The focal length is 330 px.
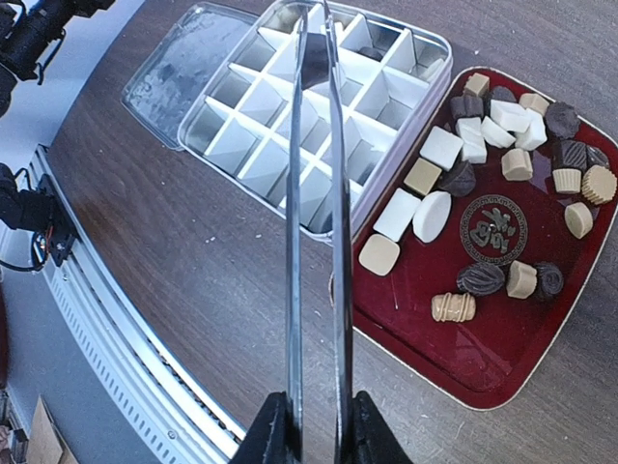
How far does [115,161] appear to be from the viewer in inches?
15.16

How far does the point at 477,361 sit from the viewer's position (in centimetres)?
21.2

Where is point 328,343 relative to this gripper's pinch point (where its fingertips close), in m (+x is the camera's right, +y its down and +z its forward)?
(0.011, 0.037, 0.162)

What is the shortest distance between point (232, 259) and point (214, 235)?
0.03 m

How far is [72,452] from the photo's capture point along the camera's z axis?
0.34 m

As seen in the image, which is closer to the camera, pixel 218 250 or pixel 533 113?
pixel 533 113

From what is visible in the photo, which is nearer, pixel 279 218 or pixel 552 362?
pixel 552 362

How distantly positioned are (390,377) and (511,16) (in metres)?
0.36

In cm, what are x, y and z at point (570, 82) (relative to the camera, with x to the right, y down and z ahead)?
(23.6, -13.5, 21.5)

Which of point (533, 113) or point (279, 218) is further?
point (279, 218)

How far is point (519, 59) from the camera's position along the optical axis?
23.5 centimetres

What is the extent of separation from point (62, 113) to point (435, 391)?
0.75m

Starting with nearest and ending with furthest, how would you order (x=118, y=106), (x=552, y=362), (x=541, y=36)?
1. (x=552, y=362)
2. (x=541, y=36)
3. (x=118, y=106)

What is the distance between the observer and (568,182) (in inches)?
7.59

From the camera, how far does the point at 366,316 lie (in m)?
0.25

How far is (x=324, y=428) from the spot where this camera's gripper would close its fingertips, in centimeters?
18.7

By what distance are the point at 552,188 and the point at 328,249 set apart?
19.3 cm

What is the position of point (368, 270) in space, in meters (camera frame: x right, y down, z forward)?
(0.042, 0.031, 0.250)

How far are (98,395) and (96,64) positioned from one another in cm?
56.9

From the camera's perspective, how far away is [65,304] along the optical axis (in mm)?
377

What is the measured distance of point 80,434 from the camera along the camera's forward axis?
33.4 cm

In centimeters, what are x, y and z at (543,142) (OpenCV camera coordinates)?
(17.5, -6.6, 20.1)

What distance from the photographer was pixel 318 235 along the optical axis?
0.21 metres

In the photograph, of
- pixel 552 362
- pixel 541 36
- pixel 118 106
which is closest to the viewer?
pixel 552 362

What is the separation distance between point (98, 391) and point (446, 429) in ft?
1.34

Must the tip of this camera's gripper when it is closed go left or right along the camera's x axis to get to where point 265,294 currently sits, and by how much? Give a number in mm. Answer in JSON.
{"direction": "left", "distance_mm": 44}

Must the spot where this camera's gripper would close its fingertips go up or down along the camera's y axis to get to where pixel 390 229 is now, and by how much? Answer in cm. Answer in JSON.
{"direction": "up", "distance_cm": 5.5}
